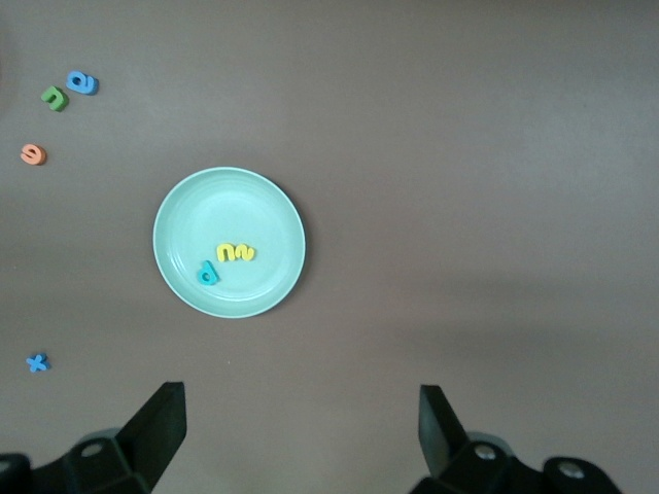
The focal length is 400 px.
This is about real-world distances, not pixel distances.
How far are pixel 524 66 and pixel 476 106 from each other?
7.5 centimetres

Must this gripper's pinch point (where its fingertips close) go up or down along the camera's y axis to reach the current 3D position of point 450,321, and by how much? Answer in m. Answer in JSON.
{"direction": "down", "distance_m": 0.041}

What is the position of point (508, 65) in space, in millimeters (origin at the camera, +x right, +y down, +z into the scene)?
(219, -229, 492)

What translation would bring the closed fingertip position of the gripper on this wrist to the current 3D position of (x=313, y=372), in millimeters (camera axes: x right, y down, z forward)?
(-16, 117, 406)

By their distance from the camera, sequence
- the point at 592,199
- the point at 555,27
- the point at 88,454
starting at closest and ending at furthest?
the point at 88,454, the point at 555,27, the point at 592,199

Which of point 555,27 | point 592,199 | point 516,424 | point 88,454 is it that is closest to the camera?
point 88,454

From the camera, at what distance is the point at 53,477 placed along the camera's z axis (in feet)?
0.332

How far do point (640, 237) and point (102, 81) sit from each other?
0.734 metres

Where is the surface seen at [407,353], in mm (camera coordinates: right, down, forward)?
(106, 148, 561)

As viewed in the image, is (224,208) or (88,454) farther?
(224,208)

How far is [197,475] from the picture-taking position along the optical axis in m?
0.606

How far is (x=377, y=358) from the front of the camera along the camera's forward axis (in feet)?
1.850

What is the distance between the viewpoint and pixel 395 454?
23.24 inches

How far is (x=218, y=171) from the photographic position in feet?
1.645

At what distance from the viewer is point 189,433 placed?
0.594 metres

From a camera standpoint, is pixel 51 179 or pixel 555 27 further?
pixel 51 179

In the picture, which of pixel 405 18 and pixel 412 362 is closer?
pixel 405 18

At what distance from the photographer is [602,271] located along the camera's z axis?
1.752 ft

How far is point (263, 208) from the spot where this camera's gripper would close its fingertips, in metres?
0.387

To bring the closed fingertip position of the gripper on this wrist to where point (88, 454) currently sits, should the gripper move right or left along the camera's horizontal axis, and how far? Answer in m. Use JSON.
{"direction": "left", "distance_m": 0.053}

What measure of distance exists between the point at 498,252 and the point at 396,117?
224 millimetres

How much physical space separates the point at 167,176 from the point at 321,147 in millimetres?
208

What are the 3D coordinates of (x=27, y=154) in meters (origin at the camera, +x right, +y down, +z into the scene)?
(-0.401, -0.124, 0.519)

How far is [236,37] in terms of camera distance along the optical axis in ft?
1.621

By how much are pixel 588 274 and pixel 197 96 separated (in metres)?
0.570

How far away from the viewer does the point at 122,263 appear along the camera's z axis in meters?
0.550

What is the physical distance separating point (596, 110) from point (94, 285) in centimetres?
70.9
